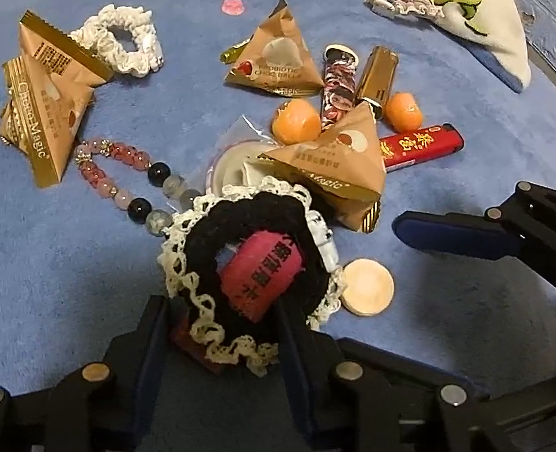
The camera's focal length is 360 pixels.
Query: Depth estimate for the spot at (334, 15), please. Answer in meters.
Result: 0.26
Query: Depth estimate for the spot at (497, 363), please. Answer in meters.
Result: 0.14
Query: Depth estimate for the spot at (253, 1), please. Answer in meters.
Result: 0.25
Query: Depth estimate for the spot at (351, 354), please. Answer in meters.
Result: 0.12
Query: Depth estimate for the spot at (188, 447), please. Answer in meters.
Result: 0.10
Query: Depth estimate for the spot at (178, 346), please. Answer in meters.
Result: 0.11
